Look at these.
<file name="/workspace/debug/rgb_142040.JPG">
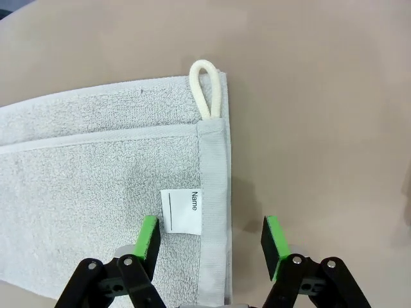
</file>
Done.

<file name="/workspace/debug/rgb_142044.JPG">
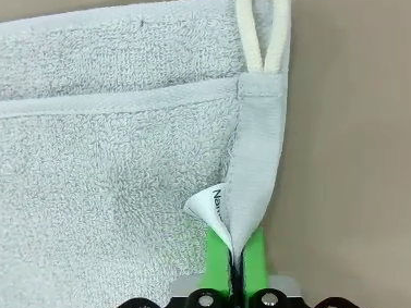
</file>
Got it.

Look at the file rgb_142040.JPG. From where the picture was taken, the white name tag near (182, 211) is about 6.0 inches away.
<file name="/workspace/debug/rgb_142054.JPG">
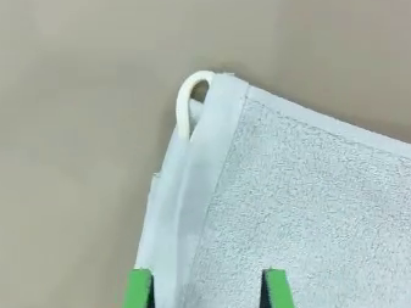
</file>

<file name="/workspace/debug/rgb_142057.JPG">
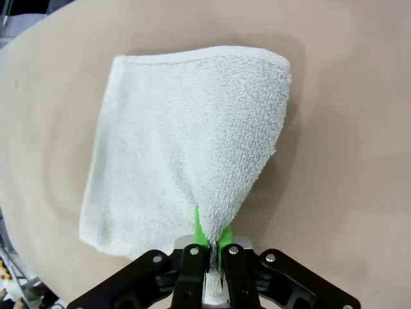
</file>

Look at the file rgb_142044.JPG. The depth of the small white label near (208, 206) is 5.3 inches.
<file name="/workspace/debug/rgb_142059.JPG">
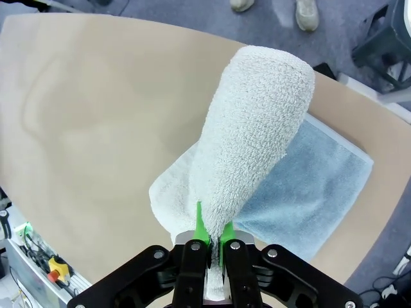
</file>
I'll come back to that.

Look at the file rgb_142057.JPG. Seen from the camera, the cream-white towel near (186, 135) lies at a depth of 5.8 inches.
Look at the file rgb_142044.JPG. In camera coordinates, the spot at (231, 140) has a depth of 5.7 inches.
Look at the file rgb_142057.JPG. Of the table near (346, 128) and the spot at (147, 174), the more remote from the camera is the spot at (147, 174).
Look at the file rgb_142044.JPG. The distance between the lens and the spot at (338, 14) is 5.4 inches.
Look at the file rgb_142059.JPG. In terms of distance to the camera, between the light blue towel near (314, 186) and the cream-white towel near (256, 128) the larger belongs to the light blue towel.
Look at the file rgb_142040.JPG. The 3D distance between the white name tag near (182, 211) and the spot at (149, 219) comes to 1.0 inches.
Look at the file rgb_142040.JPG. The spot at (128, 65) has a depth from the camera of 5.6 inches.
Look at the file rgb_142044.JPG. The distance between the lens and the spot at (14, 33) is 6.0 inches.
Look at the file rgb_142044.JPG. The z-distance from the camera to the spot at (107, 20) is 5.8 inches.
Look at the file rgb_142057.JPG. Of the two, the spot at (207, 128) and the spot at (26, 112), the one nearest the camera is the spot at (207, 128).
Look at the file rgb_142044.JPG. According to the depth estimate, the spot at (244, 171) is 5.2 inches from the camera.
